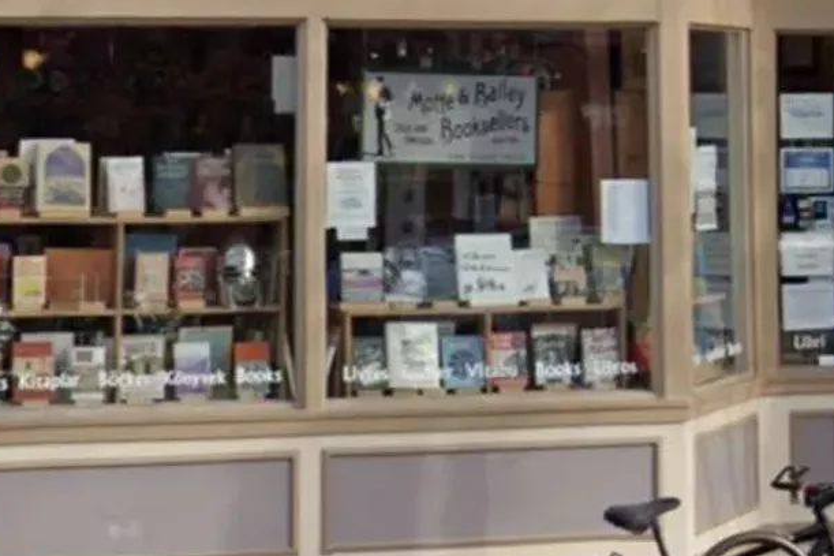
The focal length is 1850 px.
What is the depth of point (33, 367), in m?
8.000
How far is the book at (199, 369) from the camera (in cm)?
818.0
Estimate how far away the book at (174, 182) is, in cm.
828.1
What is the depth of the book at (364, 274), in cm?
835.2
